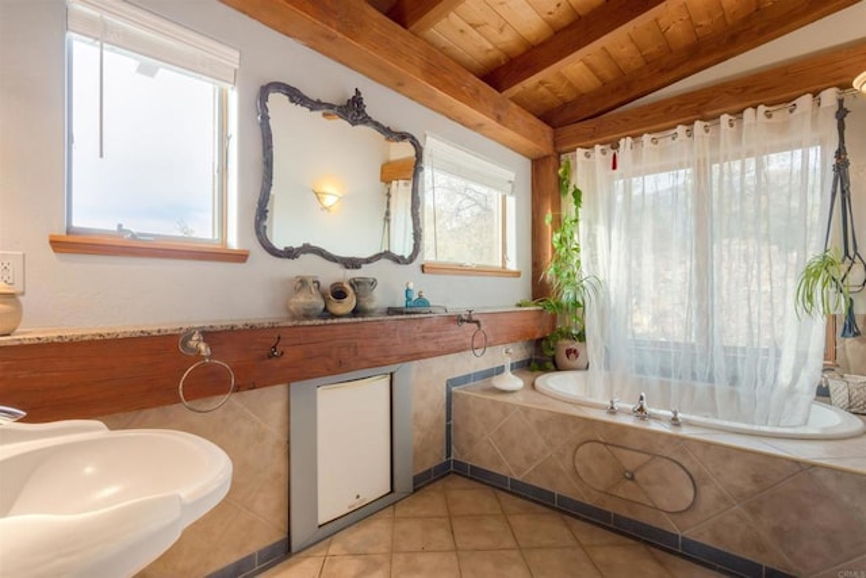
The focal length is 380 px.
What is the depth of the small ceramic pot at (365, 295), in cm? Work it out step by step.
Edges: (363, 276), (363, 315)
Actual size ≈ 18.3 cm
Size in pixels = 315 - 276 = 39 px
Distance = focal length * actual size / size in pixels = 380 * 18.3 / 39 = 178.3 cm
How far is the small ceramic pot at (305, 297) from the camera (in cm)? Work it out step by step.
Edges: (305, 275), (305, 319)
Actual size ≈ 18.2 cm
Size in pixels = 319 - 275 = 44 px
Distance = focal length * actual size / size in pixels = 380 * 18.2 / 44 = 157.2 cm
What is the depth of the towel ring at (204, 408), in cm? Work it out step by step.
Edges: (177, 384), (235, 384)
Actual size ≈ 19.0 cm
Size in pixels = 235 - 177 = 58 px
Distance = focal length * actual size / size in pixels = 380 * 19.0 / 58 = 124.5 cm
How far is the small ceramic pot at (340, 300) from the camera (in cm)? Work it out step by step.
Edges: (341, 281), (341, 316)
Actual size ≈ 16.0 cm
Size in pixels = 316 - 281 = 35 px
Distance = focal length * actual size / size in pixels = 380 * 16.0 / 35 = 173.7 cm
